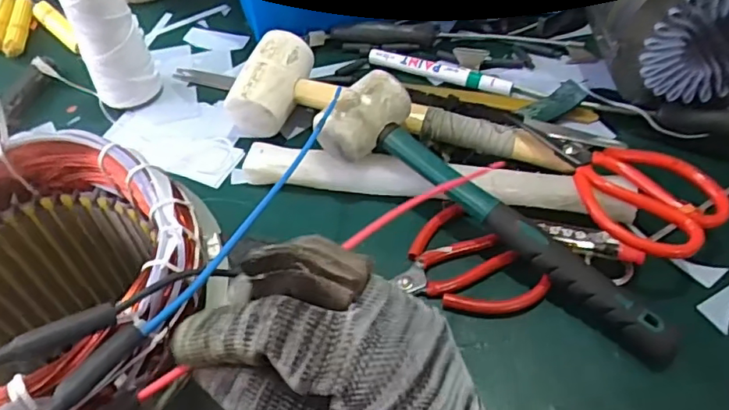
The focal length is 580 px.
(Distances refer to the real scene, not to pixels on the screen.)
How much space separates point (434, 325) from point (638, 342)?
9.03 inches

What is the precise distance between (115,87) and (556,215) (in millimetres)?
397

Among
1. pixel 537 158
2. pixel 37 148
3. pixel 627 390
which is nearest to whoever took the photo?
pixel 37 148

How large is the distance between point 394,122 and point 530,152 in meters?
0.110

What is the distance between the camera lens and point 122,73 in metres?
0.515

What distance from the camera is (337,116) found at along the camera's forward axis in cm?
42.5

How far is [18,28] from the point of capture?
60.7 cm

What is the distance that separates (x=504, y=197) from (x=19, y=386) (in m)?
0.328

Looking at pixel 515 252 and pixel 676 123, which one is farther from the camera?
pixel 676 123

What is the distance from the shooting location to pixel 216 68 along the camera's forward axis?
0.576 m

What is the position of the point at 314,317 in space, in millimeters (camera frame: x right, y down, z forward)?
(-15, 35, 179)

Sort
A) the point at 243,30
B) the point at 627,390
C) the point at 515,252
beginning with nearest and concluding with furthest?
the point at 627,390, the point at 515,252, the point at 243,30

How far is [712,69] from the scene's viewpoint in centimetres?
46.0

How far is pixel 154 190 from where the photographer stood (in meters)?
0.247

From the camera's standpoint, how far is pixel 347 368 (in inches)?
6.84

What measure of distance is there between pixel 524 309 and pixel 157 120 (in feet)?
1.191

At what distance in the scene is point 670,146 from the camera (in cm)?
47.4

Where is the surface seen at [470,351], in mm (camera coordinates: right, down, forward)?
(70, 97, 380)

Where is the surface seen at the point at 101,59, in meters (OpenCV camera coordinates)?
(-0.228, -0.126, 0.499)

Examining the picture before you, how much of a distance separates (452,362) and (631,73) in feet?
1.209

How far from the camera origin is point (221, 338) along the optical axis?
18.5cm

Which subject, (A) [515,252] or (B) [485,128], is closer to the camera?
(A) [515,252]

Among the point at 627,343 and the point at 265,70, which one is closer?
the point at 627,343
